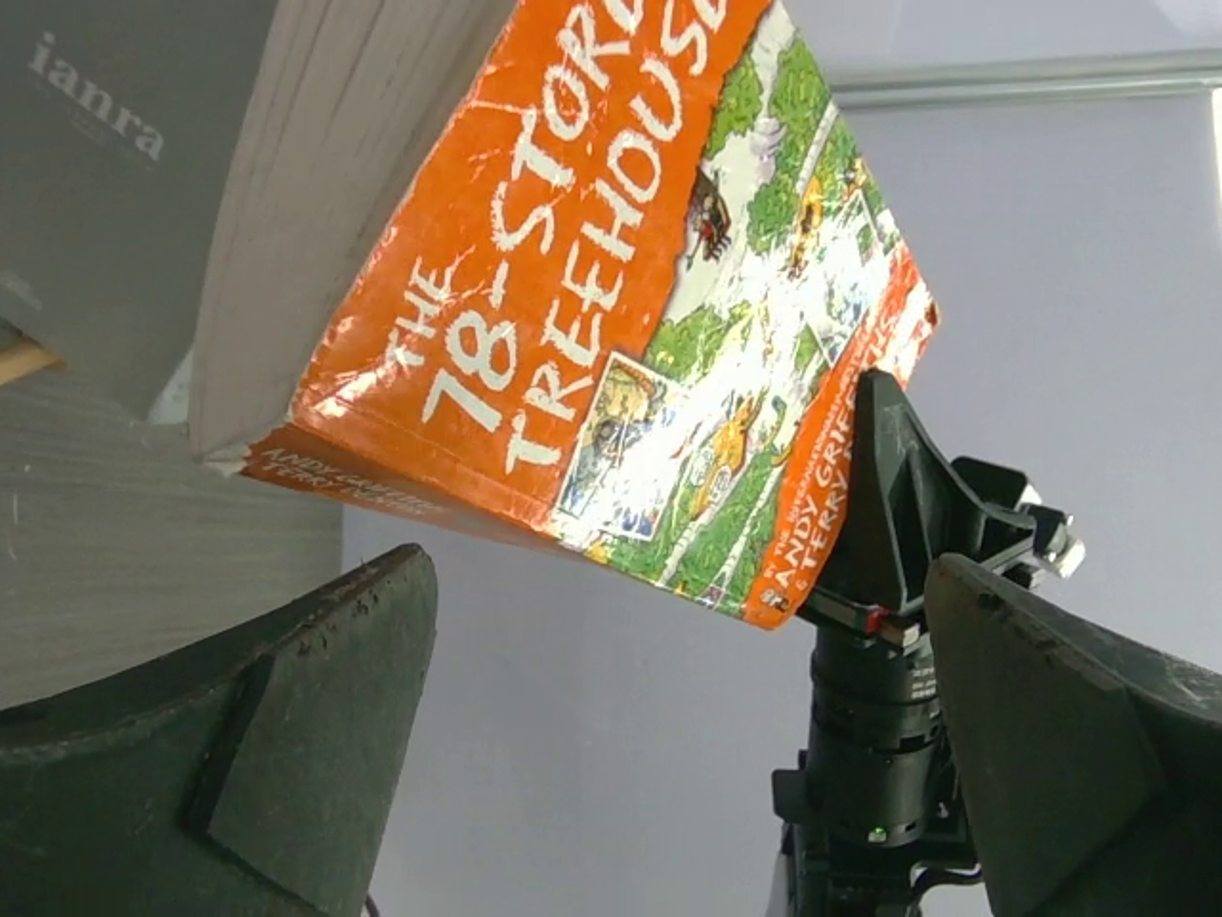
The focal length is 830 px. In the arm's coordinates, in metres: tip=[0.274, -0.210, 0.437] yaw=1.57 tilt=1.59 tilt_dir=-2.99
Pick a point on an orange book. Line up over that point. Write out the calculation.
Orange book: pixel (638, 287)
Where the gripper would land: left of the image
Offset right in the image: about -0.025 m (measured in the arm's xy plane; from this camera angle, the point appears right of the landing spot)
Offset up in the image: about 0.054 m
Image right, in the arm's axes = (cos(yaw), sin(yaw)) = (cos(1.57), sin(1.57)) = (0.001, 1.000)
Image up, in the arm's axes = (-sin(yaw), cos(yaw)) = (-1.000, 0.001)
Move = offset right * image right + offset up * image up = -0.025 * (0.001, 1.000) + 0.054 * (-1.000, 0.001) = (-0.054, -0.025) m
Goal = tip + move = (0.274, -0.210) + (-0.054, -0.025) = (0.220, -0.235) m
Length of the move = sqrt((-0.054)^2 + (-0.025)^2) = 0.060 m
Already lined up (within 0.02 m)? 0.060 >= 0.02, so no
